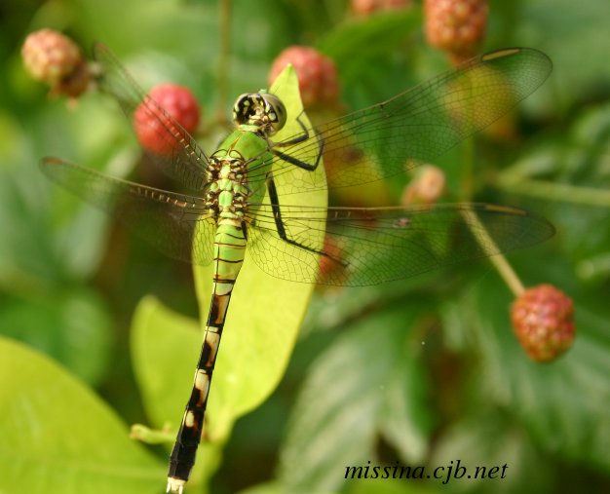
1. The unripe red raspberry seen at (544, 322) from the large green leaf seen at (256, 310), distance, in mm?
36
2. From the camera, how far is the large green leaf seen at (256, 310), in mm?
147
3. How much larger is the depth of the spot at pixel (554, 255) than that of the unripe red raspberry seen at (544, 322), in mm?
27
